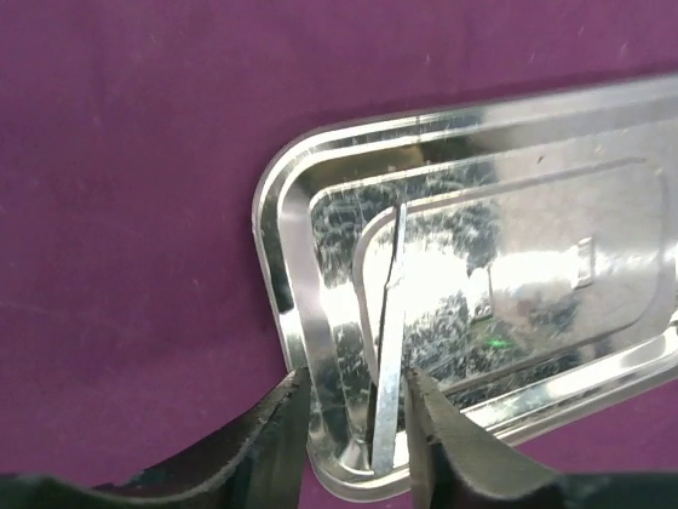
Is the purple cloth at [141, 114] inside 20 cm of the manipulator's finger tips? yes
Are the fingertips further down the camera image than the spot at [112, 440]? no
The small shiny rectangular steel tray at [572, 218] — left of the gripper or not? no
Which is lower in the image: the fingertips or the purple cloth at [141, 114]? the fingertips
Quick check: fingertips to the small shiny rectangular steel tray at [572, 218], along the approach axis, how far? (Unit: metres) 0.10
